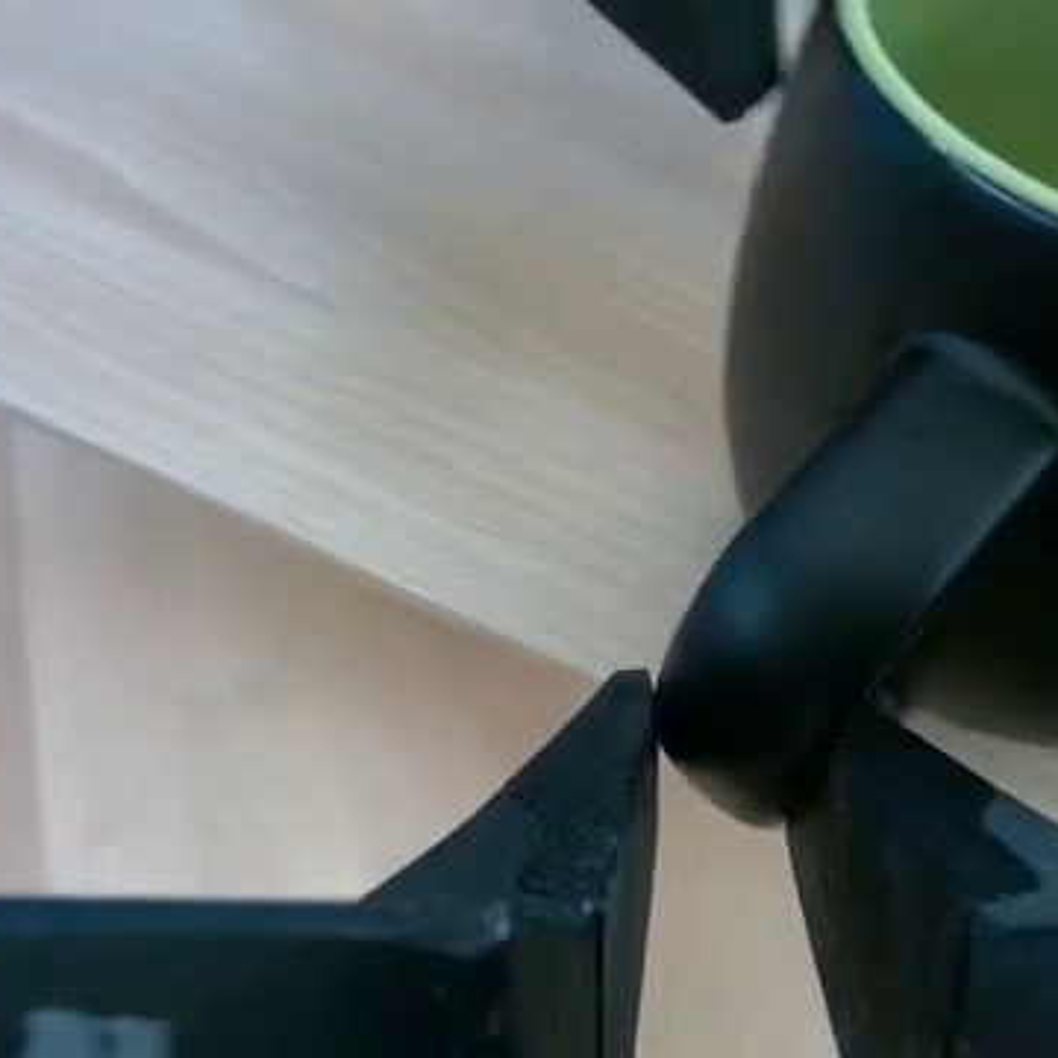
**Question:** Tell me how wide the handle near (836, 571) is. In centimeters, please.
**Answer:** 1.8

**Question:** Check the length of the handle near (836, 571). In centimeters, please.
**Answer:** 5.0

